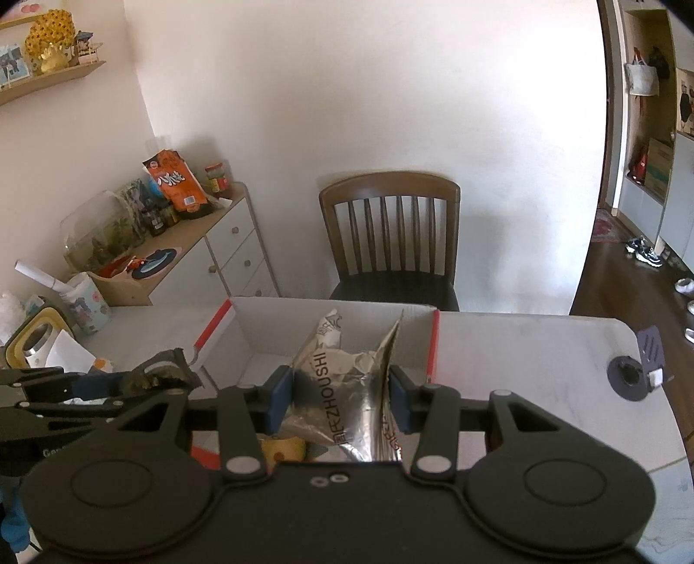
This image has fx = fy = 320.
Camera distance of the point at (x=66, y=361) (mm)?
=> about 397 mm
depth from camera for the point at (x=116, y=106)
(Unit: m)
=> about 0.793 m
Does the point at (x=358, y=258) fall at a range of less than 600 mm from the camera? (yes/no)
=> no
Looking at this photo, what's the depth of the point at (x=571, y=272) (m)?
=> about 1.051 m
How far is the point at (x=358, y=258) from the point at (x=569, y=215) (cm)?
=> about 80.5 cm
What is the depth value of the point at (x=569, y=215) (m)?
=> about 0.915 m
